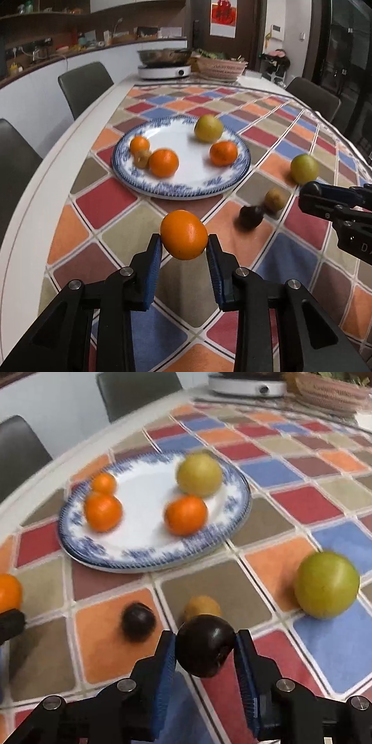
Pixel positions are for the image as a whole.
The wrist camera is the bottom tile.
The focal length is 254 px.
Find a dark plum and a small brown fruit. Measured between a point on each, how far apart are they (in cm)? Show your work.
Dark plum: pixel (205, 644), depth ≈ 10.9 cm
Small brown fruit: pixel (201, 607), depth ≈ 16.3 cm
Offset in the image plane ≈ 0.9 cm
Depth offset = 16.3 - 10.9 = 5.4 cm
Straight-line distance = √(offset in the image plane² + depth offset²) = √(0.9² + 5.4²) = 5.5 cm
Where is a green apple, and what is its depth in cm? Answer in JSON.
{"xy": [326, 583], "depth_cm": 15.1}
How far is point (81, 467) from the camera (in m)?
0.360
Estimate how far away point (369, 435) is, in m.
0.457
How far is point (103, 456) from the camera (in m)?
0.380
